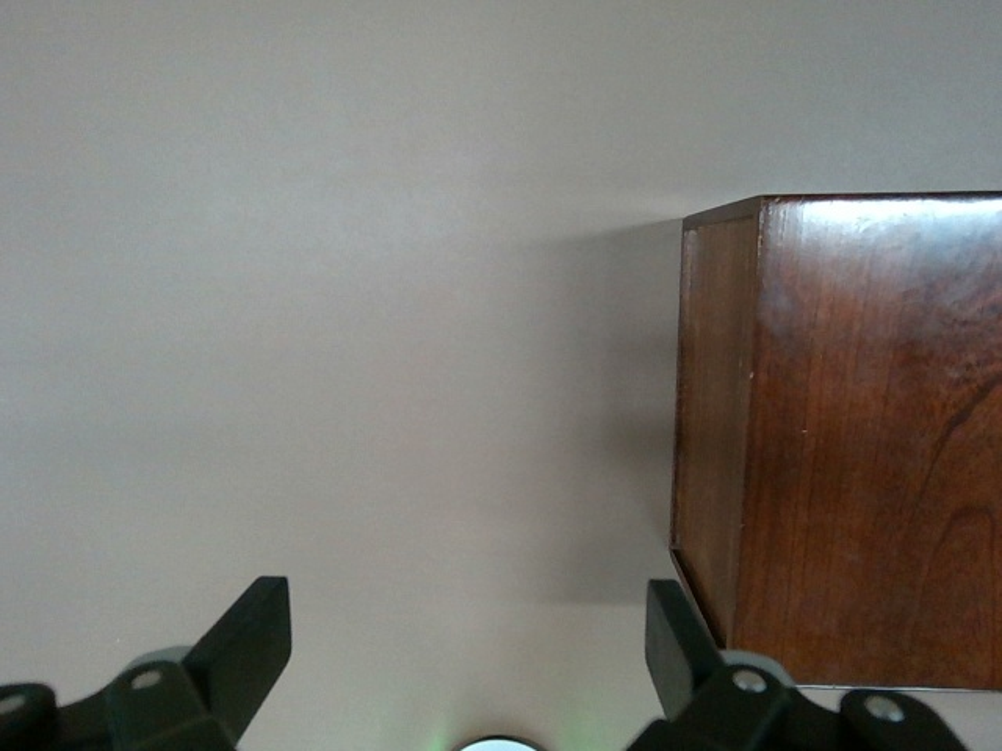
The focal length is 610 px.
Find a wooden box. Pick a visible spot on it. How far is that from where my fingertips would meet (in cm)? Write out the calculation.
Where the fingertips would meet: pixel (467, 611), depth ≈ 16.4 cm
Wooden box: pixel (836, 517), depth ≈ 40.8 cm
Ahead = object depth − fingertip depth = 40.8 − 16.4 = 24.4 cm
Right of the fingertips ≈ 23.5 cm
Down from the fingertips ≈ 2.9 cm
Total distance = √(ahead² + right² + down²) = √(24.4² + 23.5² + 2.9²) = 34.0 cm
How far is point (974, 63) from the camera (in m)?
0.540
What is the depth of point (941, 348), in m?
0.384
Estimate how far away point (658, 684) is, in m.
0.137
